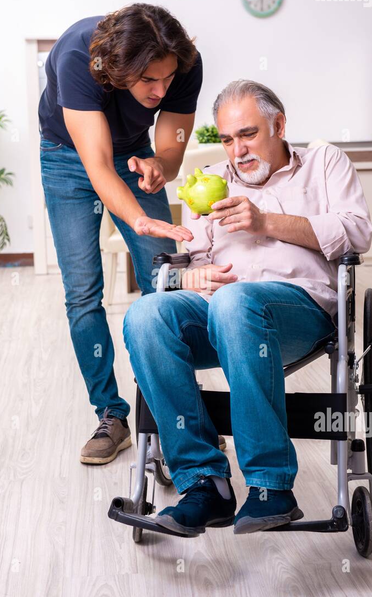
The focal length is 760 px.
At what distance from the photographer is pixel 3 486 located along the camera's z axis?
200 cm

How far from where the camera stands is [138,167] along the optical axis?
1900mm

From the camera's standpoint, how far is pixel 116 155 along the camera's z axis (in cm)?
213

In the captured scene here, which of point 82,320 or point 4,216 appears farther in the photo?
point 4,216

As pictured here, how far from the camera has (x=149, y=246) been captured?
2.08 metres

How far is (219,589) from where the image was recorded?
147 centimetres

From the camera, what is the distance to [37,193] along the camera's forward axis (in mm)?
5430

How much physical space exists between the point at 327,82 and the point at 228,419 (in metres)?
4.72

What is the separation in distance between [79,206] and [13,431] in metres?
0.78

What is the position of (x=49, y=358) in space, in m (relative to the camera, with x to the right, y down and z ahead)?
(-0.58, 0.26, 3.25)

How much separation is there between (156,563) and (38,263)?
417 cm

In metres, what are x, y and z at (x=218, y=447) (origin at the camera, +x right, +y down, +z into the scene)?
(0.07, 0.31, 1.57)

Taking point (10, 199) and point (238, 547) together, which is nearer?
point (238, 547)

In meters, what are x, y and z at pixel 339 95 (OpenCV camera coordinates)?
(1.16, -1.54, 5.78)

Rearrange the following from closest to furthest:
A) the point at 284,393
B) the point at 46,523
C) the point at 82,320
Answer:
the point at 284,393
the point at 46,523
the point at 82,320

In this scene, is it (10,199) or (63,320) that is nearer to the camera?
(63,320)

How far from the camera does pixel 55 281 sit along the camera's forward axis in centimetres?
520

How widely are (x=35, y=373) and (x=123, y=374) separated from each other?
14.0 inches

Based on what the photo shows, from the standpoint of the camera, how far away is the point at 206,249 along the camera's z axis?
1.87m

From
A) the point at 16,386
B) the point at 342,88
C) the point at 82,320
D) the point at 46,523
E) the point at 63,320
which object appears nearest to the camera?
the point at 46,523

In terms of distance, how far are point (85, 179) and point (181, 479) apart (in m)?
0.96

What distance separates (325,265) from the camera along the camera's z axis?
176 cm

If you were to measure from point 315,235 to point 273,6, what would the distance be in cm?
449
